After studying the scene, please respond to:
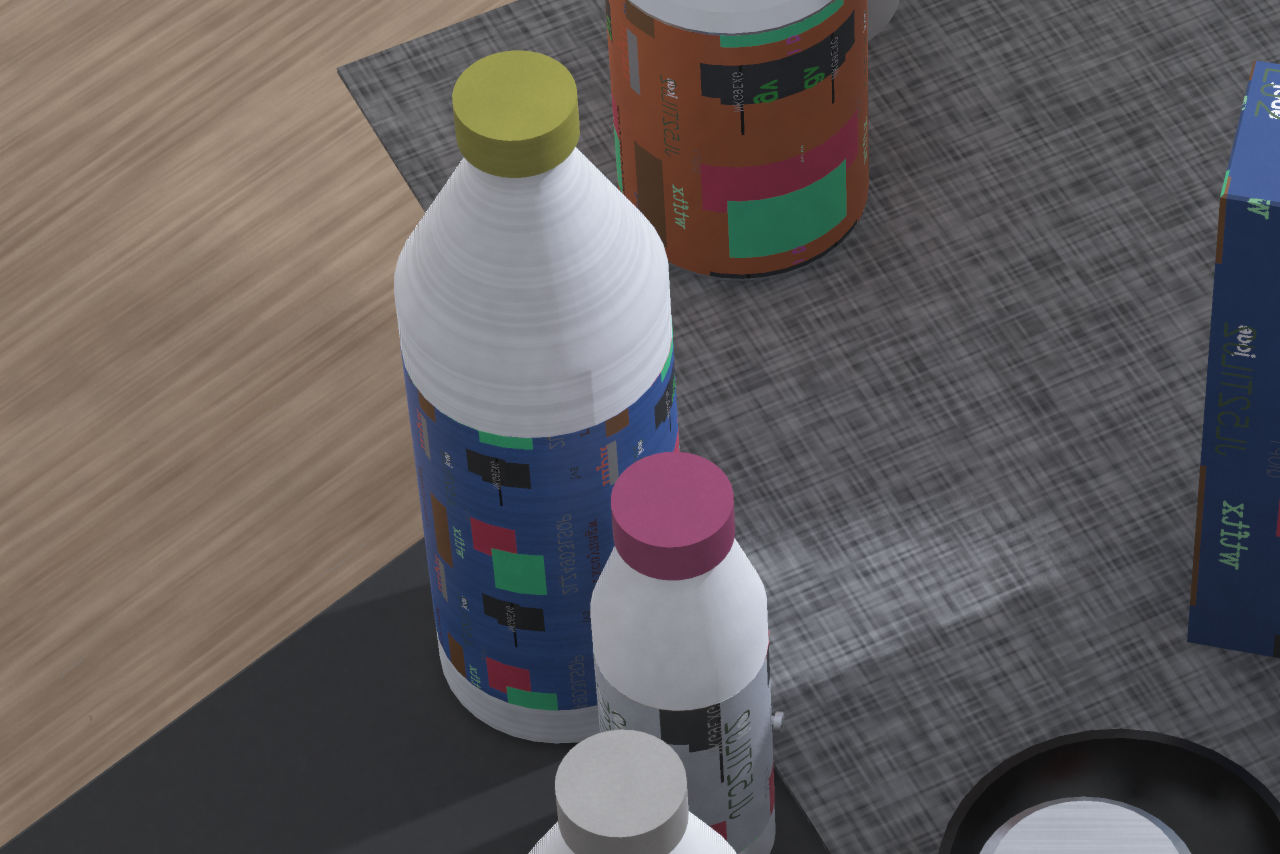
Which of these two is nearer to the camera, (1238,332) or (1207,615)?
(1238,332)

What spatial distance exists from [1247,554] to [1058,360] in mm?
123

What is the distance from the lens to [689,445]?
134.3cm

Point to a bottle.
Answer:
(689, 641)

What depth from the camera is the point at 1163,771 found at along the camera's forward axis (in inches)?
49.00

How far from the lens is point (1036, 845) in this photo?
108.7 cm

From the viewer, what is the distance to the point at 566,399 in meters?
1.169

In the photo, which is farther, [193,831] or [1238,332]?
[193,831]

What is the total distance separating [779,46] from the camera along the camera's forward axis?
130.5 centimetres

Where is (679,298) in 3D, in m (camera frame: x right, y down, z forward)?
(0.011, -0.037, 1.378)

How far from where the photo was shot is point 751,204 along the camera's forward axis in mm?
1351

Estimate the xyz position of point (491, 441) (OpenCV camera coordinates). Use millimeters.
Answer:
(-37, 4, 1183)

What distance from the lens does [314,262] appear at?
2.247 m

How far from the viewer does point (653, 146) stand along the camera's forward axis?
4.417 ft

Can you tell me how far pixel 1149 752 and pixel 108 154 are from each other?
1146mm

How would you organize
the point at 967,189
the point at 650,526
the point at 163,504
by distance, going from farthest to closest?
the point at 163,504, the point at 967,189, the point at 650,526

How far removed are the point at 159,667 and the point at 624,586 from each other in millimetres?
957

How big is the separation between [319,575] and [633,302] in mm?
974
